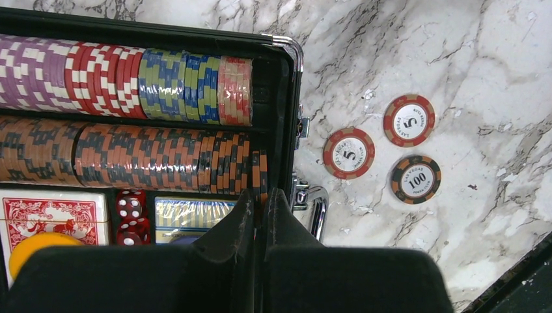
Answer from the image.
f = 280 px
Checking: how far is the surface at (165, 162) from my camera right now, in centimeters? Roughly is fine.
Roughly 16 centimeters
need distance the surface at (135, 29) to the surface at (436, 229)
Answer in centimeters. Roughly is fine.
Roughly 26 centimeters
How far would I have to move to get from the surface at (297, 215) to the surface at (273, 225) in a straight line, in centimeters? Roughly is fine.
Roughly 13 centimeters
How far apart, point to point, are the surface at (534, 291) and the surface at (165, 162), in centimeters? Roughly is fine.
Roughly 35 centimeters
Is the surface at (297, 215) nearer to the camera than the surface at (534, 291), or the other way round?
The surface at (297, 215)
